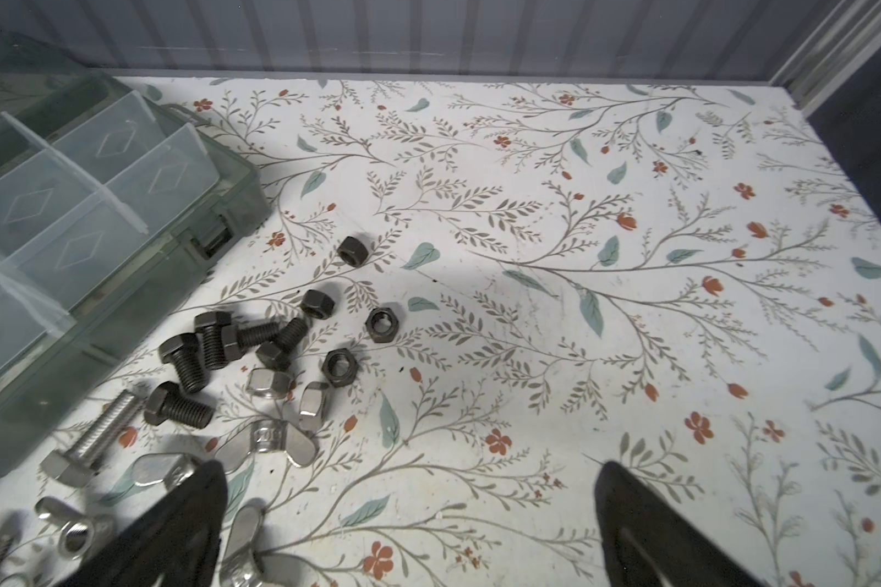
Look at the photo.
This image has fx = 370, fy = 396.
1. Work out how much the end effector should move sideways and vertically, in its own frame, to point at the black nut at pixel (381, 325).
Shift 1.9cm to the left and 6.3cm down.
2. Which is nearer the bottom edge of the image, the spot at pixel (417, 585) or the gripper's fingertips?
The spot at pixel (417, 585) is closer to the bottom edge than the gripper's fingertips.
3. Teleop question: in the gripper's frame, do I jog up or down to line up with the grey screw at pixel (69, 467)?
The gripper should go down.
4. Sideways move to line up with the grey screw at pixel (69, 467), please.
Something like 18.5cm to the left.
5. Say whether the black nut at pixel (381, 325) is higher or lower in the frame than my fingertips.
The black nut at pixel (381, 325) is higher in the frame.
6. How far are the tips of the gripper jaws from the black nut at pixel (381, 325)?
approx 17.0cm
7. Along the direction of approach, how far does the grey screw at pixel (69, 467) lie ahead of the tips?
About 7.5cm along the axis.
